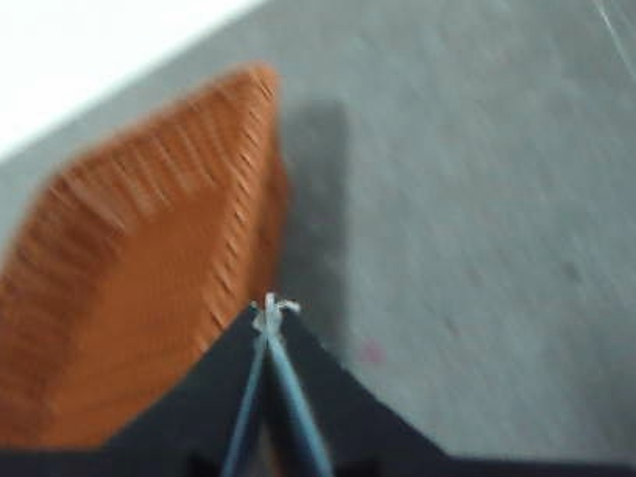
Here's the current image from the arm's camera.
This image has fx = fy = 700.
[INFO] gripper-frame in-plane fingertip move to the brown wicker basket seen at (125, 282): left 9.4 cm; down 14.5 cm
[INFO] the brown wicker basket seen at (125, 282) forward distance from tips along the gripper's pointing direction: 28.5 cm
